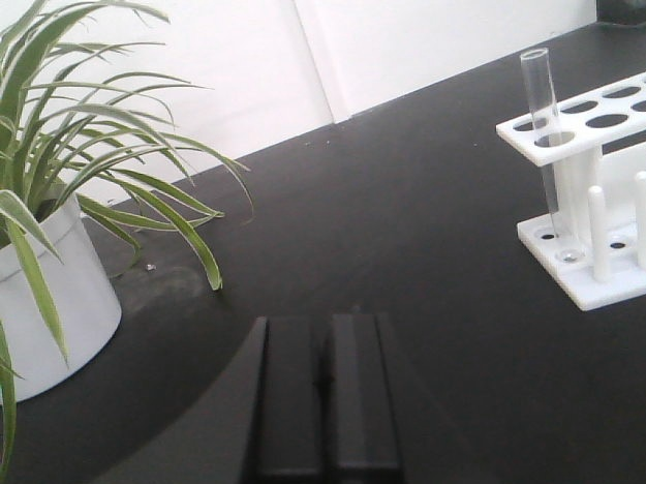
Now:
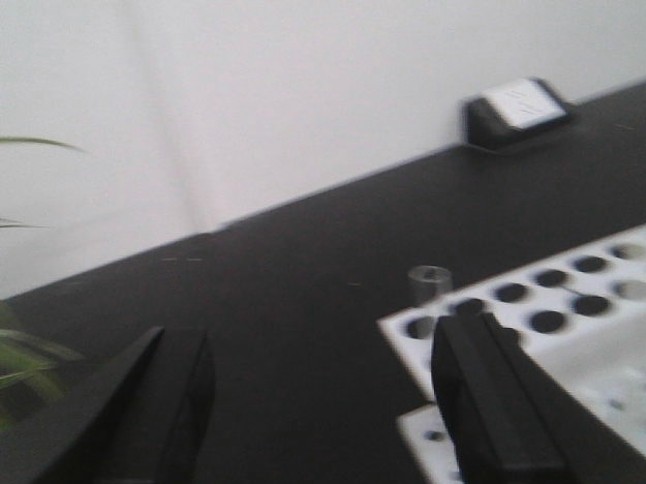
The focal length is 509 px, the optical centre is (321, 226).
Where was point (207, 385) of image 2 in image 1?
on the gripper
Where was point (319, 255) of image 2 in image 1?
[443, 127]
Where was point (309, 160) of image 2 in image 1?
[433, 49]
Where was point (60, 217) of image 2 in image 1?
[216, 110]
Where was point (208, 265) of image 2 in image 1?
[340, 144]
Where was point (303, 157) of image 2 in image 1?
[427, 46]
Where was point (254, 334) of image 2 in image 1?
[384, 185]
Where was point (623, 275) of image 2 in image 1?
out of view
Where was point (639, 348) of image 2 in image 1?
out of view
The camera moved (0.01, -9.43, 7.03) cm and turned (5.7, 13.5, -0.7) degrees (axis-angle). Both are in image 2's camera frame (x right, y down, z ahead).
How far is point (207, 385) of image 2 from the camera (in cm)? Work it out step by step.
In image 1: it moves with the camera, so can't triangulate
Depth by eye ≈ 10.8 cm
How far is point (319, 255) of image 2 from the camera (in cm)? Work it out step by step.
In image 1: (443, 127)
Lens distortion: small
With the camera's turn undone = (443, 127) rotated by (-5.7, -13.5, 0.7) degrees = (321, 182)
Disparity in y = 182 - 255 = -73 px
Pixels from centre = 182 - 226 = -44 px
Depth = (focal length * move down - pixels from centre * move ahead) / disparity = (509 * (-9.43) - (-44) * 7.03) / (-73) = (-4799.87 - (-309.32)) / (-73) = -4490.55 / (-73) = 61.5 cm
